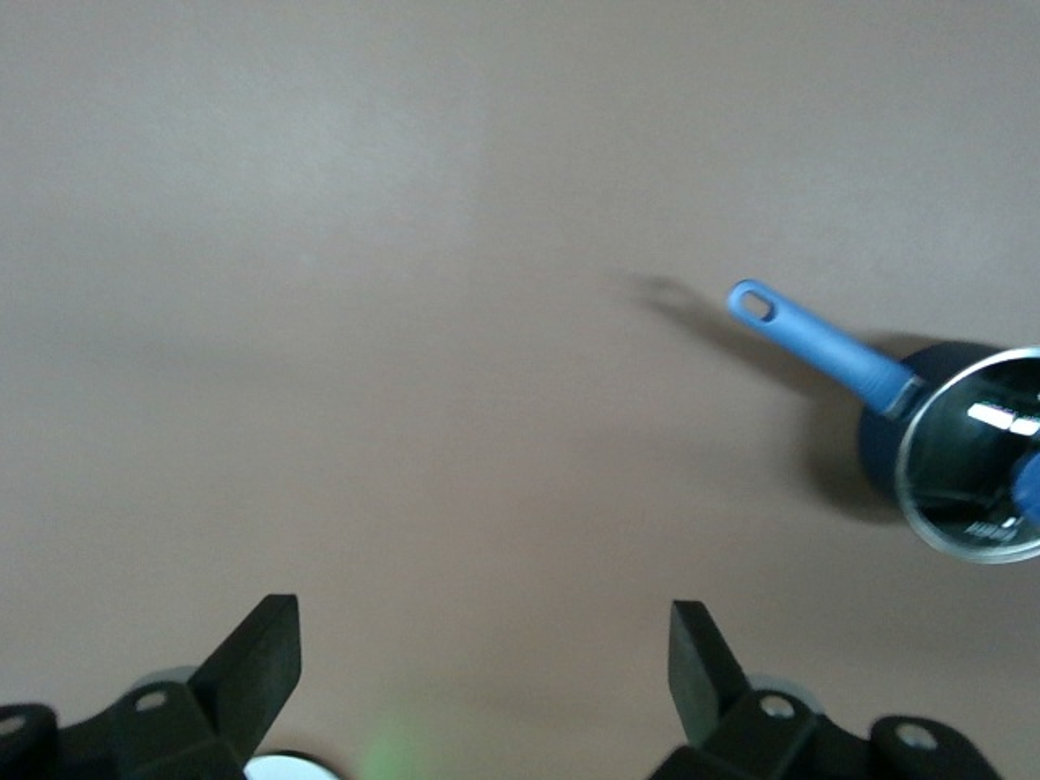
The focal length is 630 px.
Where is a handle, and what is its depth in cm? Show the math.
Position in the image: (868, 372)
Endpoints: (810, 363), (832, 325)
Size in the image = √((832 - 810)² + (363 - 325)²) = 44 px
Real size ≈ 3.1 cm
Distance from the camera = focal length · real size / size in the image = 630 · 3.1 / 44 = 44.4 cm
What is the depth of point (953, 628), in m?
0.599
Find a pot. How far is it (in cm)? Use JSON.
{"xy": [951, 410], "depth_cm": 48.2}
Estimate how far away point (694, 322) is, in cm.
54.5
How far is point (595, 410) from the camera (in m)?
0.568
